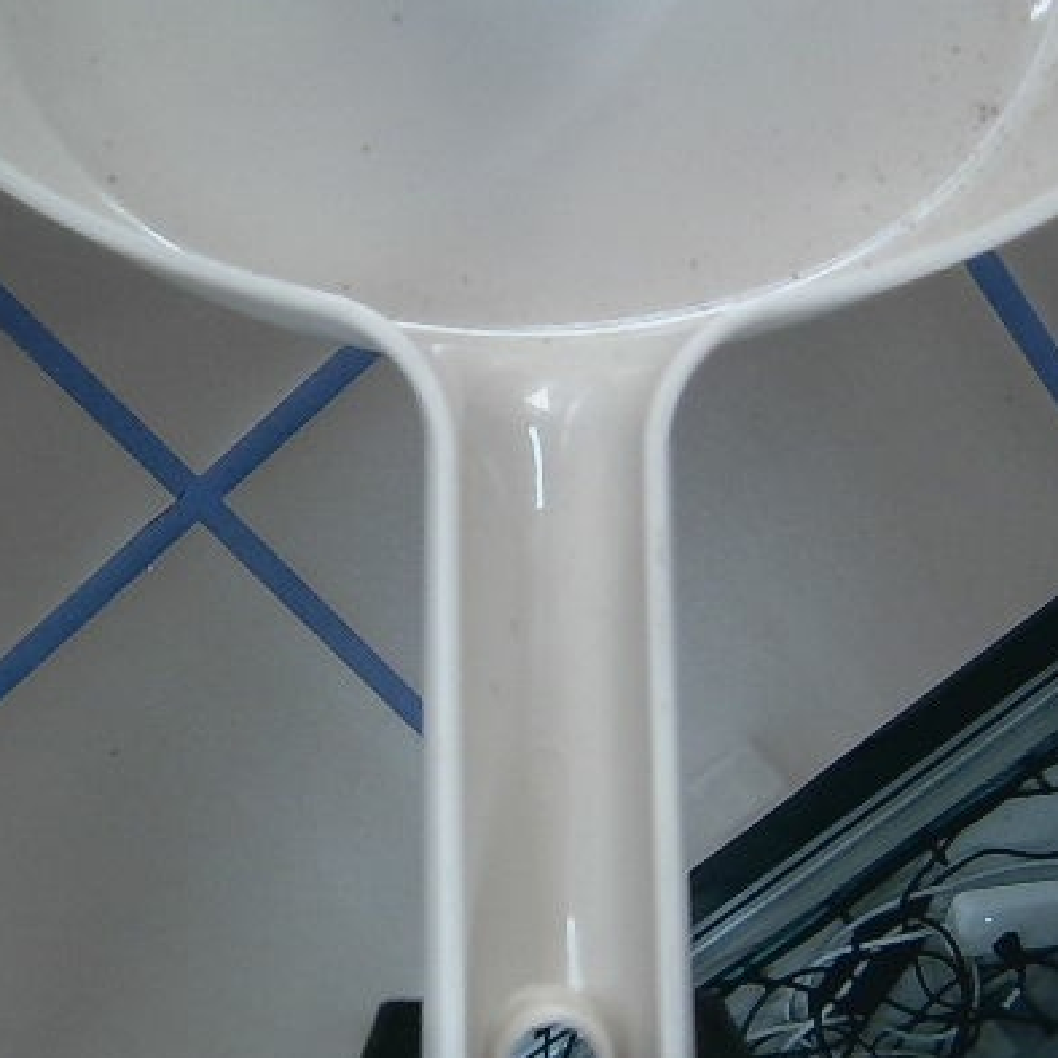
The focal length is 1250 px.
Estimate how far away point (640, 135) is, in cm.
21.3
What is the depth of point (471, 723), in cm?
16.1
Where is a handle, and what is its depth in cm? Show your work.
Pixel: (557, 863)
Edge pixels: (430, 804), (674, 801)
Size in pixels = √((674 - 430)² + (804 - 801)²) = 244 px
Physical size ≈ 3.0 cm
Depth = focal length · physical size / size in pixels = 1250 · 3.0 / 244 = 15.4 cm
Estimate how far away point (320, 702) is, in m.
0.436
